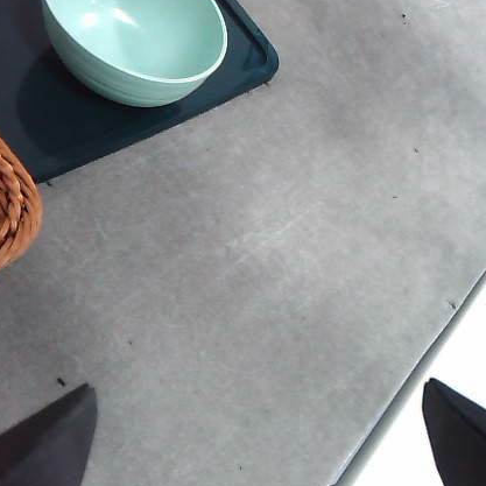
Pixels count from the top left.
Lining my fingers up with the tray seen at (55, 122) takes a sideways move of 13.4 cm left.
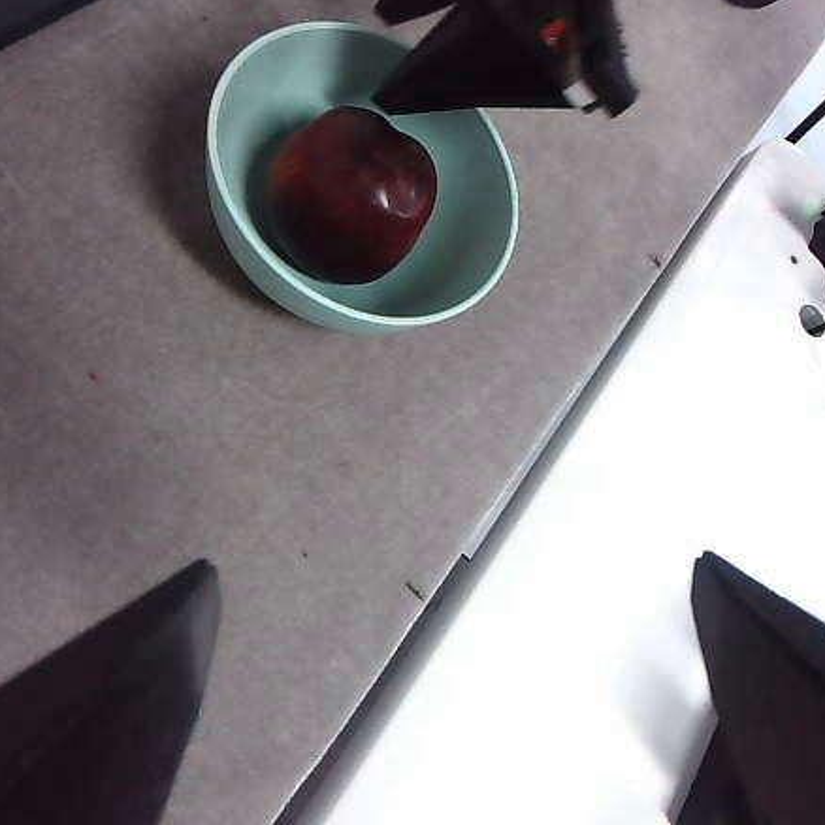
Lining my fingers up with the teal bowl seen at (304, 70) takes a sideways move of 6.1 cm left.
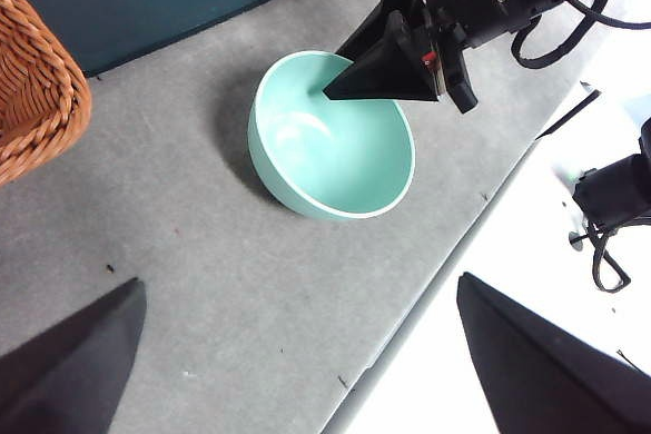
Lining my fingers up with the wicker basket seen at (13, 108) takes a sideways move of 15.3 cm left.
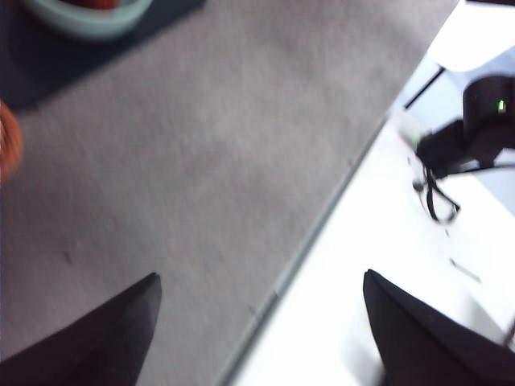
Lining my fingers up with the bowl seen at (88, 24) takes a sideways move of 14.9 cm left.
